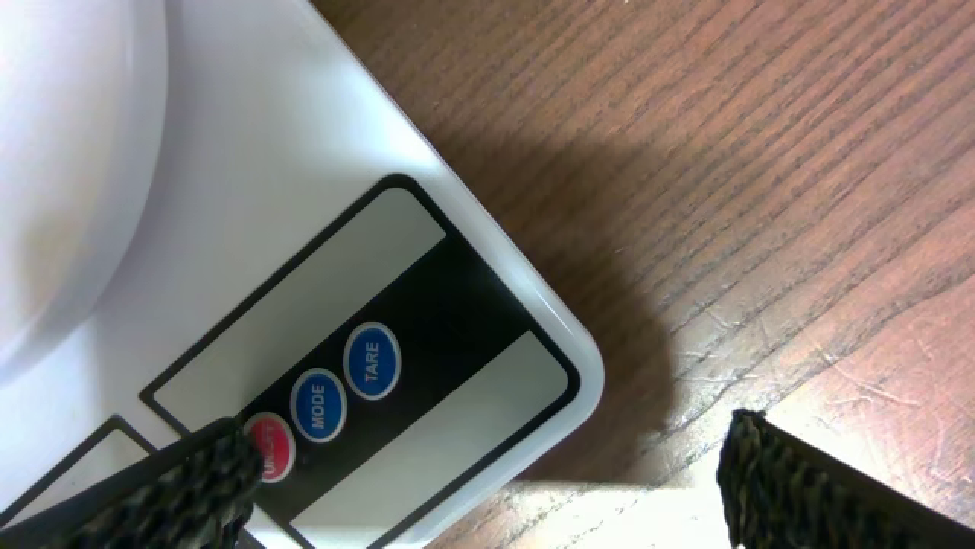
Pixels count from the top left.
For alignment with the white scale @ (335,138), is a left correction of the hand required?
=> yes
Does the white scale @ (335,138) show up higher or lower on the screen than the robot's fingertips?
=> The white scale @ (335,138) is higher in the picture.
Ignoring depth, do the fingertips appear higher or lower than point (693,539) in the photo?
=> The fingertips are higher in the photo.
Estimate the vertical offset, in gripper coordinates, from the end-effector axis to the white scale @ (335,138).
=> The up/down move of the end effector in its own frame that lines it up with the white scale @ (335,138) is 0.055 m up.
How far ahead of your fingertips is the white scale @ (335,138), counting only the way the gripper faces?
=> Depth-wise, along the approach, the white scale @ (335,138) lies in front of the fingers by 0.018 m.
